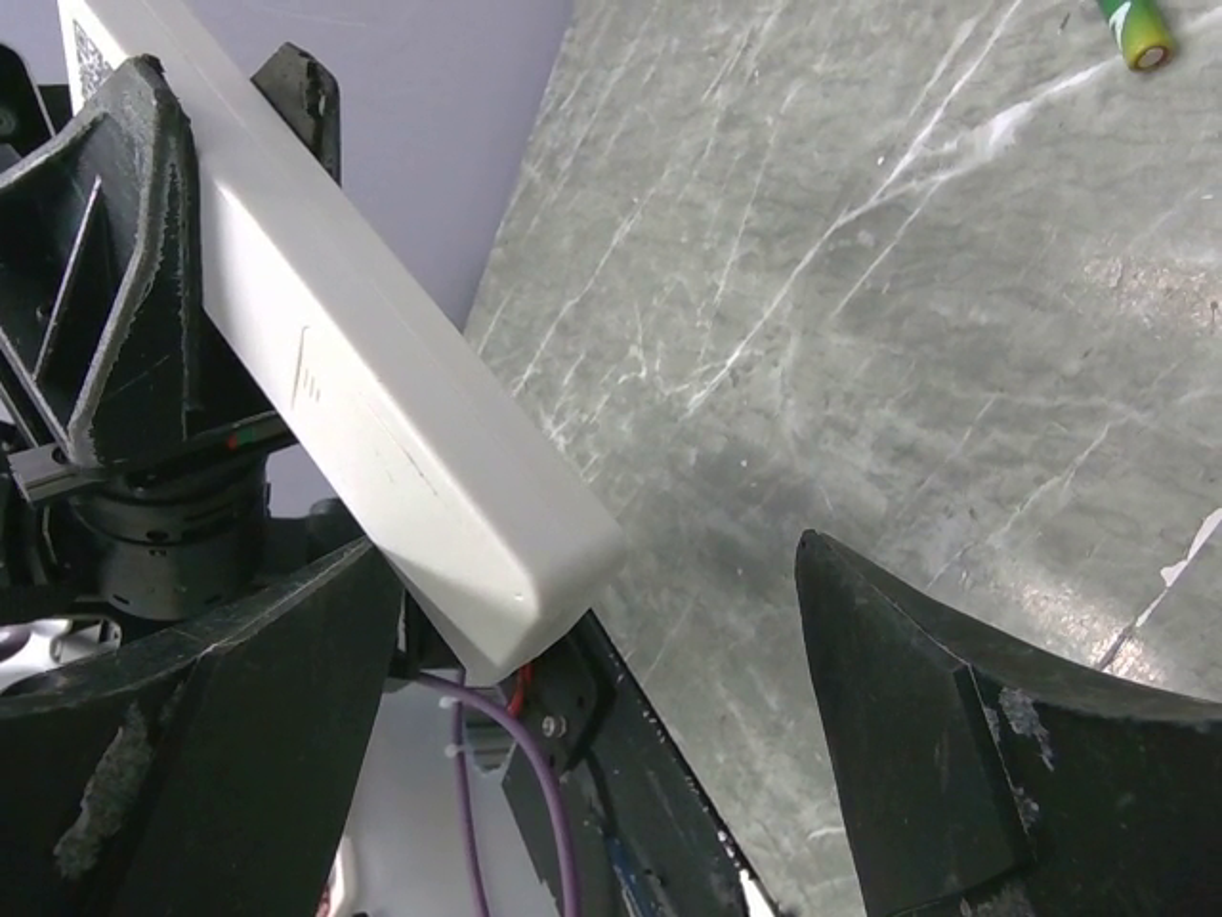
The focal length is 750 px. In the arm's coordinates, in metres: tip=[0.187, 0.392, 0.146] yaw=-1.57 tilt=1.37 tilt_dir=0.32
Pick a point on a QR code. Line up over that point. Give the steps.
QR code: pixel (86, 56)
Spot straight below the gripper: (598, 547)
Offset right in the image ≈ -0.020 m
Offset up in the image ≈ 0.085 m
Image right, in the arm's axes = (cos(yaw), sin(yaw)) = (cos(-1.57), sin(-1.57)) = (0.001, -1.000)
Image up, in the arm's axes = (-sin(yaw), cos(yaw)) = (1.000, 0.001)
Move = offset right × image right + offset up × image up = -0.020 × (0.001, -1.000) + 0.085 × (1.000, 0.001) = (0.085, 0.020) m
New position = tip + move = (0.187, 0.392) + (0.085, 0.020) = (0.272, 0.412) m
Length of the move = √(0.085² + 0.020²) = 0.087 m
Lined up already (within 0.02 m)? 0.087 ≥ 0.02, so no
